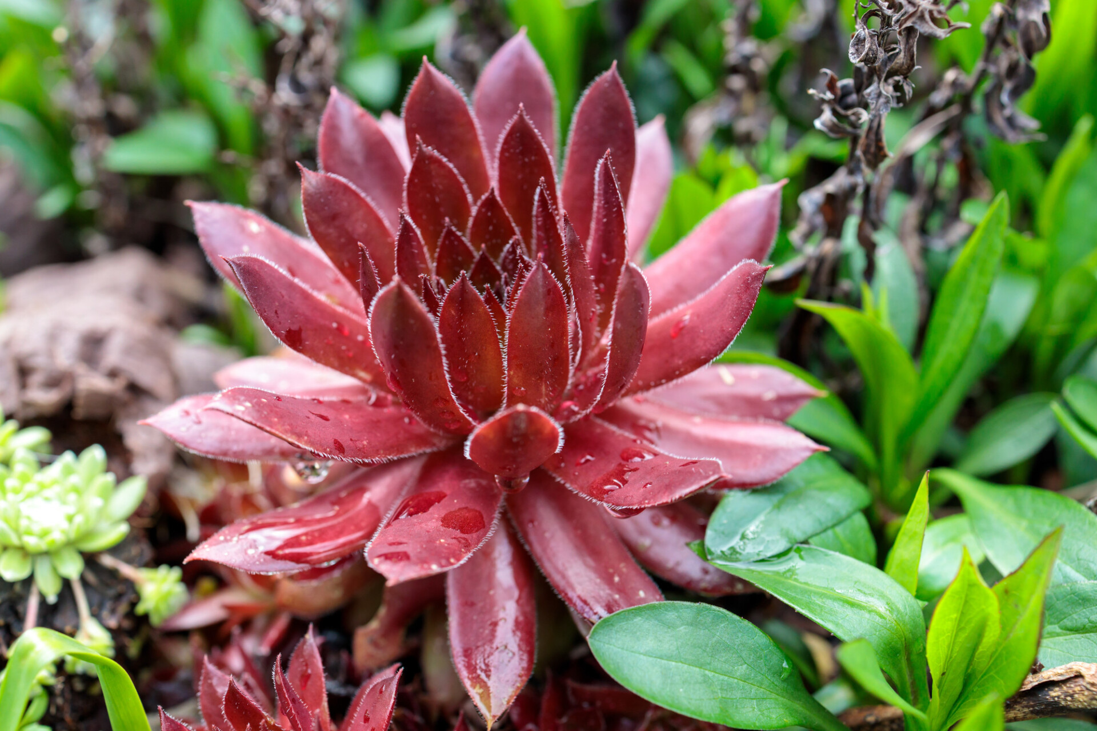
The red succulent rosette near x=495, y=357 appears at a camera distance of 17.0 centimetres.
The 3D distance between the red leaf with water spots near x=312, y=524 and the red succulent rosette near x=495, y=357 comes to 4.1 centimetres.
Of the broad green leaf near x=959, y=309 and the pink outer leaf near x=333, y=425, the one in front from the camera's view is the pink outer leaf.
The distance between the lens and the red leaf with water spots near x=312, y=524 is 17.3 centimetres.
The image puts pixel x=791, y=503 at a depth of 18.1 centimetres.
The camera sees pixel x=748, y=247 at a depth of 19.9 centimetres.
